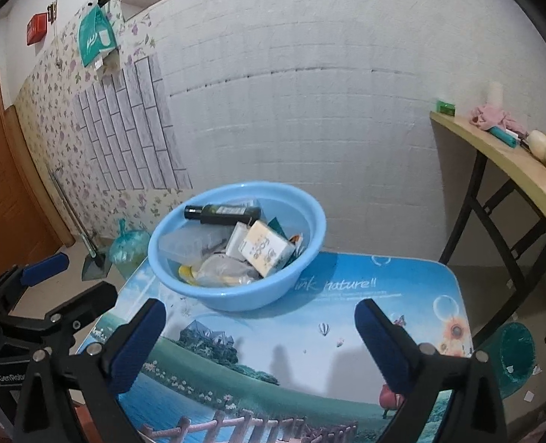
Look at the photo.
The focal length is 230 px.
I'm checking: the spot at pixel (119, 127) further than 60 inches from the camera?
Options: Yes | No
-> No
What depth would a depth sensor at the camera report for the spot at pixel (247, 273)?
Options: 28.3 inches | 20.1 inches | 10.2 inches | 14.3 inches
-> 10.2 inches
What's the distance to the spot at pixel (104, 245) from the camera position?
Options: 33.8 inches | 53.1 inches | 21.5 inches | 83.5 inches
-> 53.1 inches
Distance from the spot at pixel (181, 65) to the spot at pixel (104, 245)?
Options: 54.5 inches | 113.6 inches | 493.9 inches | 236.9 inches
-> 54.5 inches
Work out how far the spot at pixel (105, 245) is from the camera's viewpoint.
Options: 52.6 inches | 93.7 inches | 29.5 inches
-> 52.6 inches
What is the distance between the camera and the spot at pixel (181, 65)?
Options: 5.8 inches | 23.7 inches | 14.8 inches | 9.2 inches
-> 23.7 inches
